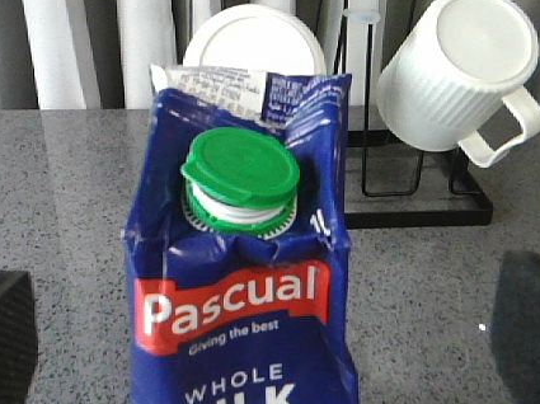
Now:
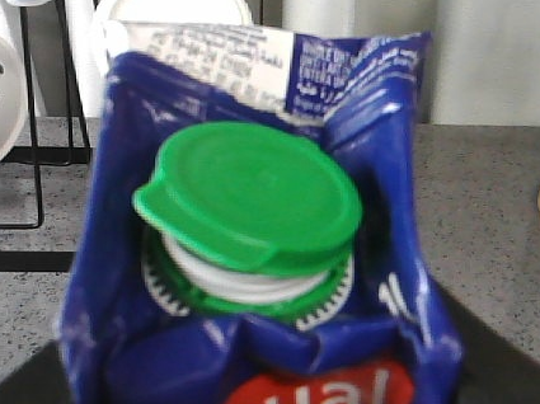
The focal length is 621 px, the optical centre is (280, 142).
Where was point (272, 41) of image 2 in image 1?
moved
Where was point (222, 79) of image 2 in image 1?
moved
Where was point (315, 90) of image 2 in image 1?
moved
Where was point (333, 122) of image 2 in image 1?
moved
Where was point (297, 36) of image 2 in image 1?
moved
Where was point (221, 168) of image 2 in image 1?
moved
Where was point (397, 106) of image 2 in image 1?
moved
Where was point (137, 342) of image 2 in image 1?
on the gripper
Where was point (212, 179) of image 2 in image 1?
moved
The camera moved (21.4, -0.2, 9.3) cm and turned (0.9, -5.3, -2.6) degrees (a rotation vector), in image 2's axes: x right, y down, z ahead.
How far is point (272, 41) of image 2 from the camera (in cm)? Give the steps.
In image 1: it moved, so can't triangulate
Depth by eye ≈ 10.7 cm
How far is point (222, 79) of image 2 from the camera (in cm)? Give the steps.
In image 1: it moved, so can't triangulate
Depth by eye ≈ 10.5 cm
